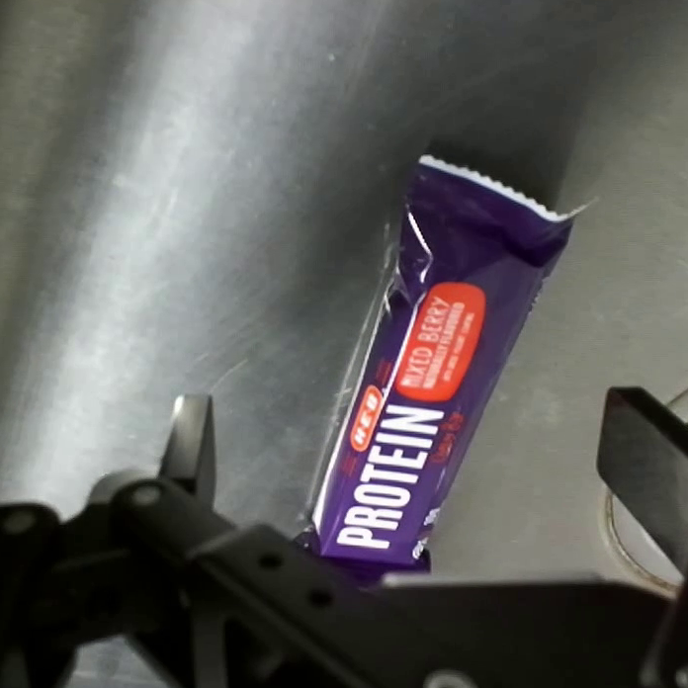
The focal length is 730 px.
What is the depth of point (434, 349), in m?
0.19
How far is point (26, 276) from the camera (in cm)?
18.5
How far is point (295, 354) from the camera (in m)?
0.21
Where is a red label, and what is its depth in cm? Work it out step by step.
Position in the image: (443, 338)
Edge pixels: (411, 330), (474, 353)
Size in pixels = √((474 - 411)² + (353 - 330)²) = 67 px
Physical size ≈ 1.9 cm
Distance = focal length · physical size / size in pixels = 730 · 1.9 / 67 = 20.7 cm
